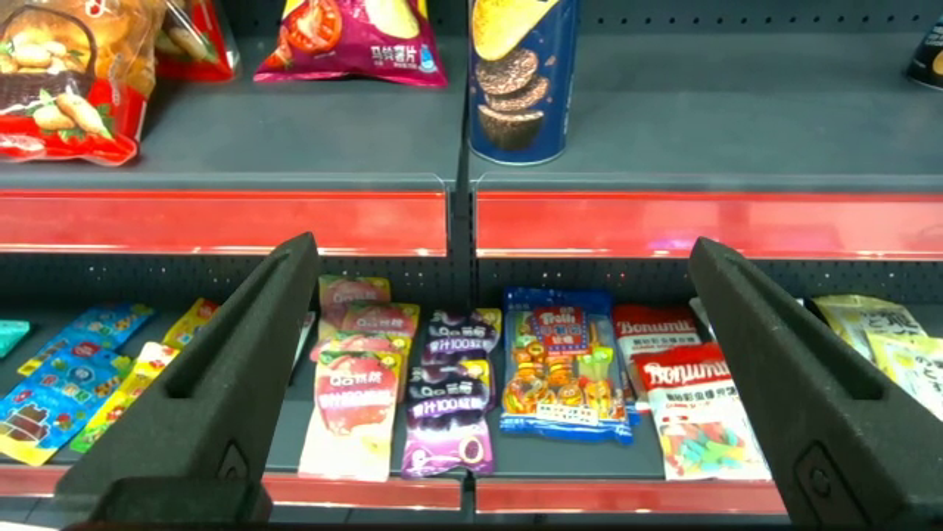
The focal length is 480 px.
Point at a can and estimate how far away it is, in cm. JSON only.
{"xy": [522, 52], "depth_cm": 26.9}
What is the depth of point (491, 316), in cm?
71.9
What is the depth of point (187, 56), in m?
0.428
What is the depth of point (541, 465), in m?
0.584
